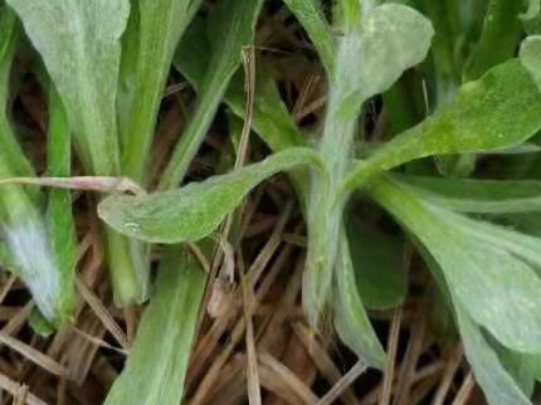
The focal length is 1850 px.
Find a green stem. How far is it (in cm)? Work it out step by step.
Pixel: (330, 189)
Edge pixels: (313, 325), (346, 37)
Apparent size = sqrt((346 - 313)^2 + (325 - 37)^2) = 290 px
Actual size: about 3.5 cm
Distance from the camera = focal length * actual size / apparent size = 1850 * 3.5 / 290 = 22.3 cm
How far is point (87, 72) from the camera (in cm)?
22.0
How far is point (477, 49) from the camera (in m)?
0.23
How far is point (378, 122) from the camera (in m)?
0.24
